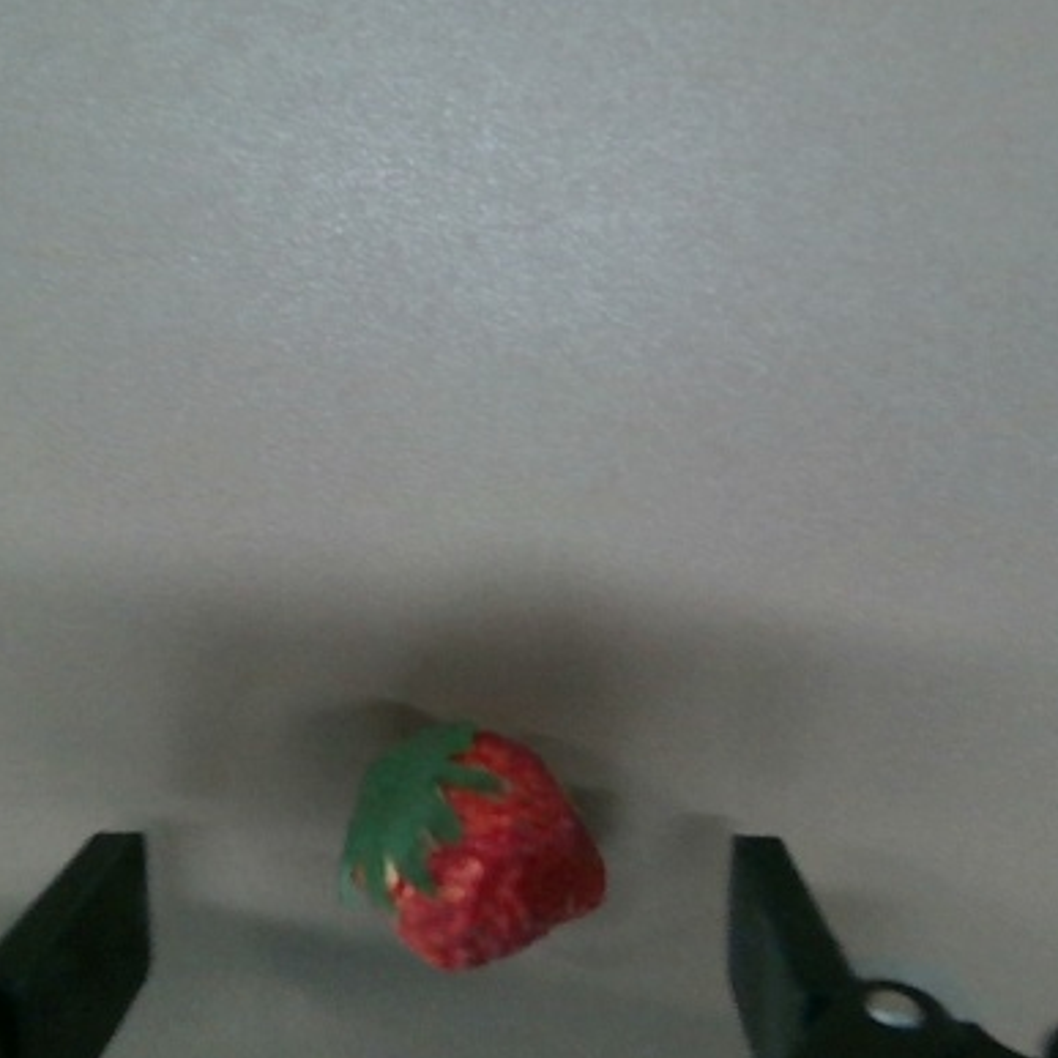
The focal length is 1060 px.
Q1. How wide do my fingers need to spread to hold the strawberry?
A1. 2.9 cm

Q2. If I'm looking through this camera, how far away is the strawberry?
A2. 13.3 cm

